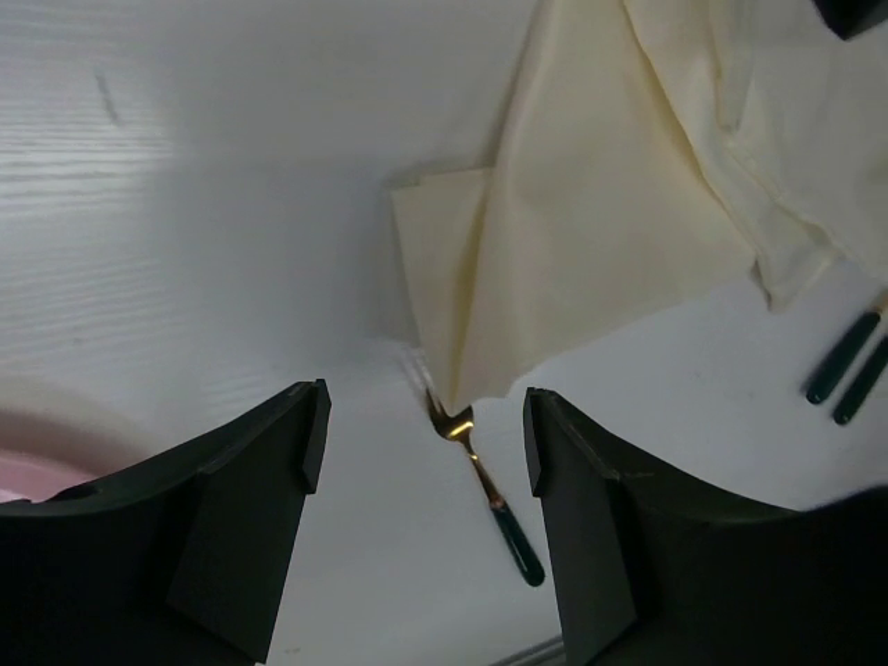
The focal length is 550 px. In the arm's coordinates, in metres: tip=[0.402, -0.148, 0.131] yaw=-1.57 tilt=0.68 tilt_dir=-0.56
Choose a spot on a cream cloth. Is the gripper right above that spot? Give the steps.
Cream cloth: pixel (648, 179)
Going straight down, the gripper lands at: (336, 304)
Error right in the image ≈ 0.168 m
Error up in the image ≈ 0.052 m
Image right, in the arm's axes = (cos(yaw), sin(yaw)) = (cos(-1.57), sin(-1.57)) = (0.001, -1.000)
Image up, in the arm's axes = (-sin(yaw), cos(yaw)) = (1.000, 0.001)
Move = error right * image right + error up * image up = 0.168 * (0.001, -1.000) + 0.052 * (1.000, 0.001) = (0.052, -0.168) m
New position = tip + move = (0.402, -0.148) + (0.052, -0.168) = (0.454, -0.316) m
Distance to move = sqrt(0.052^2 + (-0.168)^2) = 0.176 m
Lined up (within 0.02 m)? 0.176 >= 0.02, so no
